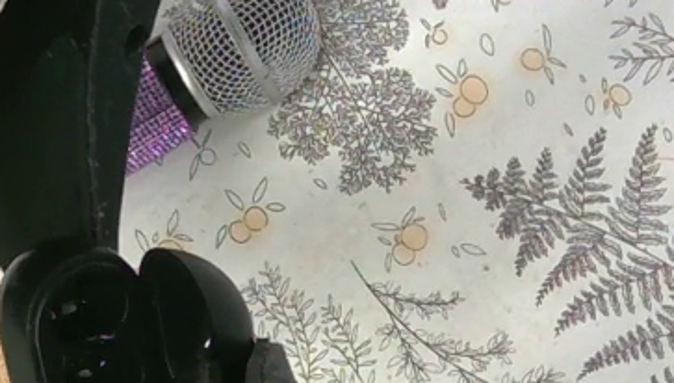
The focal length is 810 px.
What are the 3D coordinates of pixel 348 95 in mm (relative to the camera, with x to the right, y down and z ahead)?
(3, -36, 319)

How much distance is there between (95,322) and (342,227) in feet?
0.56

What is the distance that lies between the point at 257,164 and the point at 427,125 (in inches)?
2.64

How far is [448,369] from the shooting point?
302mm

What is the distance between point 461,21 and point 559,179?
2.78 inches

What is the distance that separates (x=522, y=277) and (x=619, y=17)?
10.3cm

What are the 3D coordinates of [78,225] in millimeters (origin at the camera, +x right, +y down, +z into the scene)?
(-54, 7, 161)

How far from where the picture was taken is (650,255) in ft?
1.00

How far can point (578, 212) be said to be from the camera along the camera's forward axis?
308 millimetres

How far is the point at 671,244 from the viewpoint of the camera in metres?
0.30

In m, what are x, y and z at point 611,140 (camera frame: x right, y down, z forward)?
(0.100, -0.018, 0.312)

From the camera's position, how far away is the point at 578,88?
0.32 meters

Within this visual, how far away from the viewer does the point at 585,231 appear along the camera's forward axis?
0.31 metres

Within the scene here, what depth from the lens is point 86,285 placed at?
0.491 ft

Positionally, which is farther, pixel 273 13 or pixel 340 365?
pixel 340 365

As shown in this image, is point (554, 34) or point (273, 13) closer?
point (273, 13)

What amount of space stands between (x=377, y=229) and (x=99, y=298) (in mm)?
172

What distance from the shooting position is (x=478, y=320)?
30.4 cm

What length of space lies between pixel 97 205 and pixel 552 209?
0.20m

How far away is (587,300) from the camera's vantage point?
303 millimetres
